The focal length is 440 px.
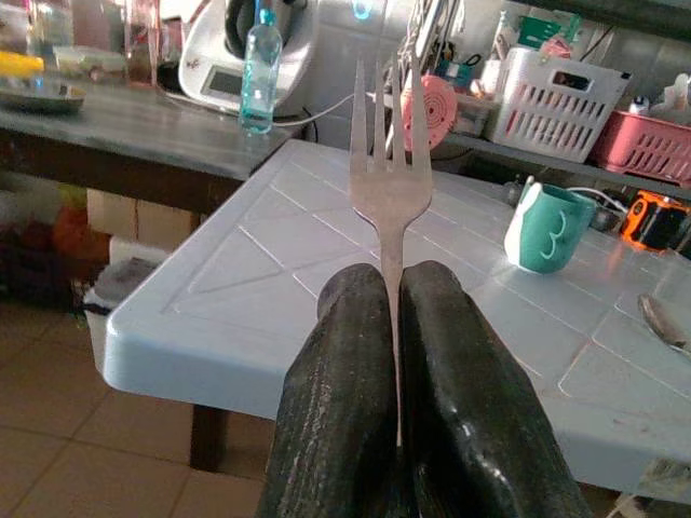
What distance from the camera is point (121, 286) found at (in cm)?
108.1

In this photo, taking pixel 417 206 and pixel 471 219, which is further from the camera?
pixel 471 219

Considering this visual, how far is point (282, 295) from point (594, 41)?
47.48 inches

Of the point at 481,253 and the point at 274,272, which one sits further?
the point at 481,253

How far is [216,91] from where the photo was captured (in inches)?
39.32

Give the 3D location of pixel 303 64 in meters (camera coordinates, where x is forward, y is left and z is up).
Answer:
(1.020, 0.098, 0.441)

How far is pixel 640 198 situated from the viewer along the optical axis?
2.581 ft

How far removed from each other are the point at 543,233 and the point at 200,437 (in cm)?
81.5

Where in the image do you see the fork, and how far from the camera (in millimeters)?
(390, 194), 124 millimeters

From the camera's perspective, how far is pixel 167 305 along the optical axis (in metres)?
0.297

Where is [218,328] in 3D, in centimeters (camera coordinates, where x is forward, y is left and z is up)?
(28.7, 8.4, -5.0)

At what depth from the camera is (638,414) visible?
31.0 cm

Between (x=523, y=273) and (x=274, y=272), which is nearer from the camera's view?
(x=274, y=272)

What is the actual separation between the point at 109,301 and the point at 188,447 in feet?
1.277

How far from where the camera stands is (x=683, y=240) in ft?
2.939

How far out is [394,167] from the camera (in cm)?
12.9

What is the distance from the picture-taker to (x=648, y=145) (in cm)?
92.2

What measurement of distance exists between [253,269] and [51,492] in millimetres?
854
